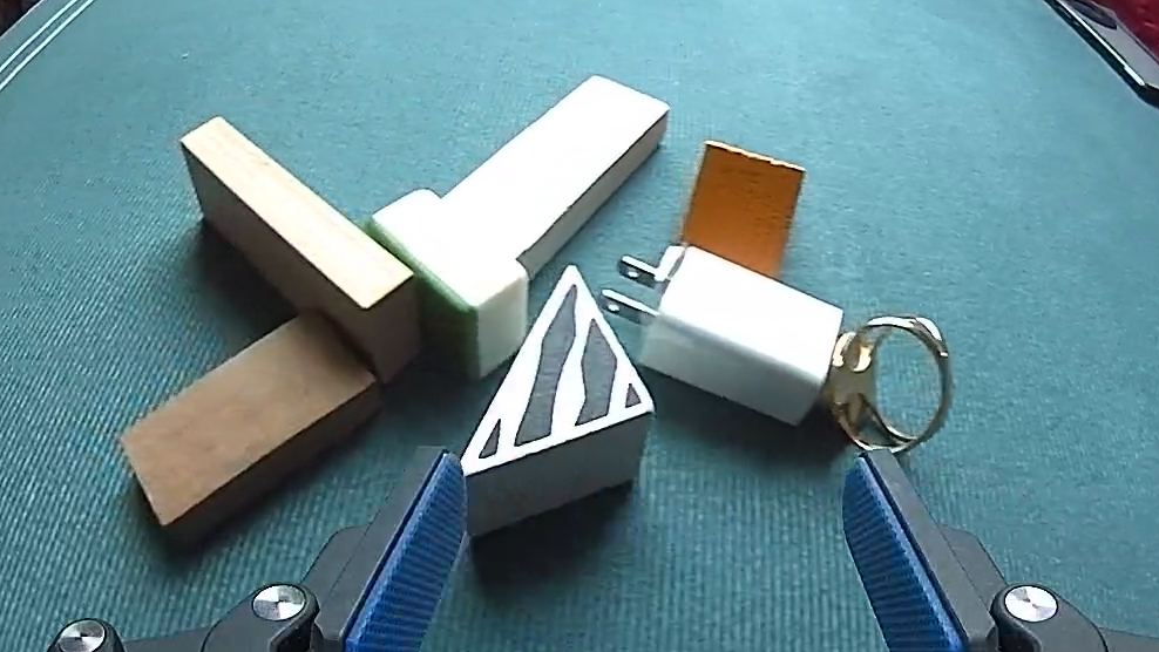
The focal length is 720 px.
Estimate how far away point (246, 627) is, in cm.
6.6
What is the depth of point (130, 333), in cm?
15.9
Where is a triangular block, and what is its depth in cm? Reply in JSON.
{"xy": [566, 423], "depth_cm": 13.6}
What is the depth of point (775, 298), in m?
0.176
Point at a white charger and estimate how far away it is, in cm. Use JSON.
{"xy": [736, 333], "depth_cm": 16.7}
